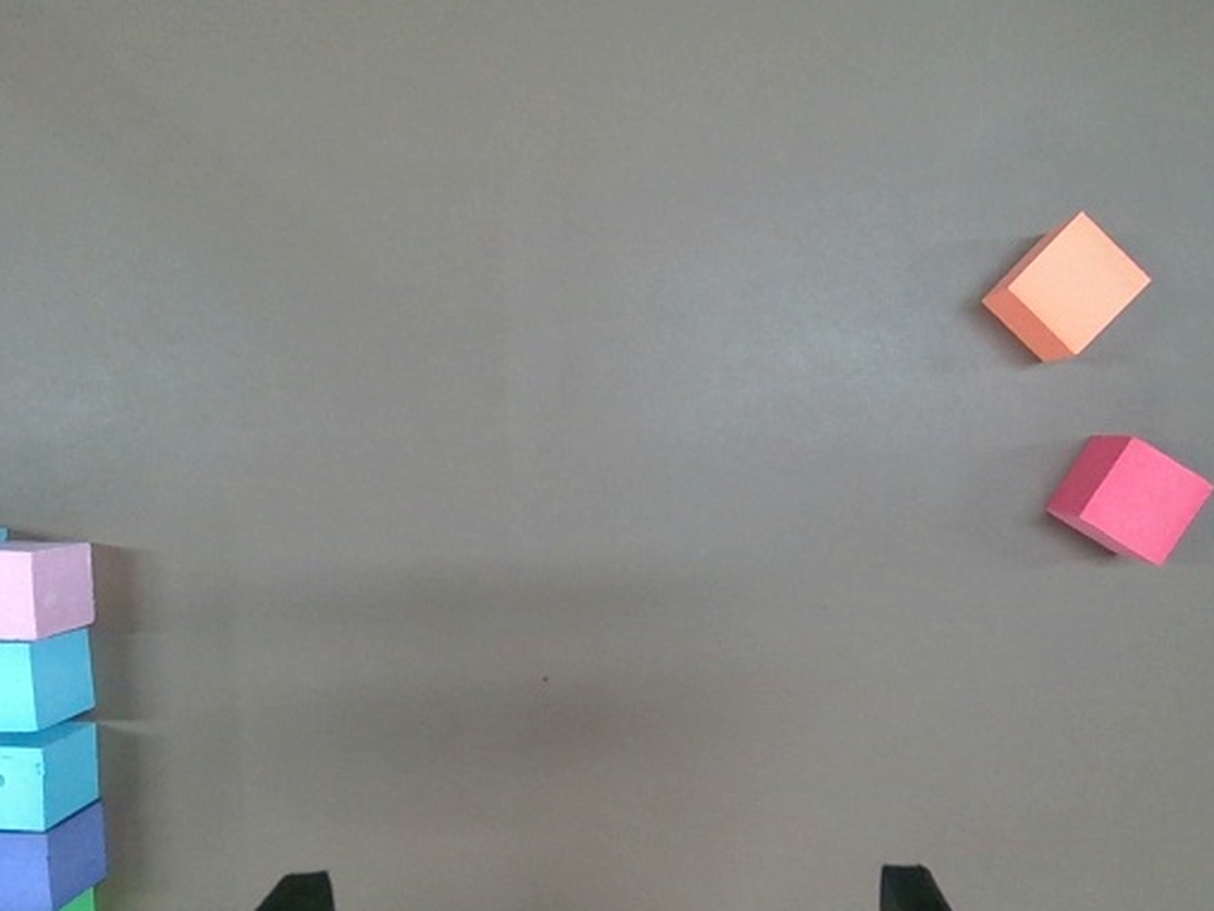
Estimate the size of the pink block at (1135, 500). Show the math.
True size ≈ 7.7 cm
Opposite edges: (1076, 464), (1183, 531)
Apparent size = √((1183 - 1076)² + (531 - 464)²) = 126 px
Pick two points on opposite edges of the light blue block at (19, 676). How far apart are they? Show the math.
True size ≈ 6.0 cm
Opposite edges: (16, 643), (24, 731)
Apparent size = √((24 - 16)² + (731 - 643)²) = 88 px
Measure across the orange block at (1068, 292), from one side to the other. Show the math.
True size ≈ 6.5 cm
Opposite edges: (1027, 252), (1105, 327)
Apparent size = √((1105 - 1027)² + (327 - 252)²) = 108 px
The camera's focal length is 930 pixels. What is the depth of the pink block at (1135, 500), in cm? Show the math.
Depth = focal length · true size / apparent size = 930 · 7.7 / 126 = 56.8 cm
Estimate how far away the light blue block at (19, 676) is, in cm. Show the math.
Depth = focal length · true size / apparent size = 930 · 6.0 / 88 = 63.4 cm
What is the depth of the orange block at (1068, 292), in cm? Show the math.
Depth = focal length · true size / apparent size = 930 · 6.5 / 108 = 56.0 cm
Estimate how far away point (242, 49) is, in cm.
61.3
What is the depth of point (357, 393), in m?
0.638
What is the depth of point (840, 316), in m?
0.617
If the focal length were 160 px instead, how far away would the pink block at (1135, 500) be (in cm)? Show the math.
Depth = focal length · true size / apparent size = 160 · 7.7 / 126 = 9.8 cm
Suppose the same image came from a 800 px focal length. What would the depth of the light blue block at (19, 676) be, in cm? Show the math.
Depth = focal length · true size / apparent size = 800 · 6.0 / 88 = 54.5 cm
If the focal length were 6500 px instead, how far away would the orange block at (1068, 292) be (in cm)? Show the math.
Depth = focal length · true size / apparent size = 6500 · 6.5 / 108 = 391.2 cm
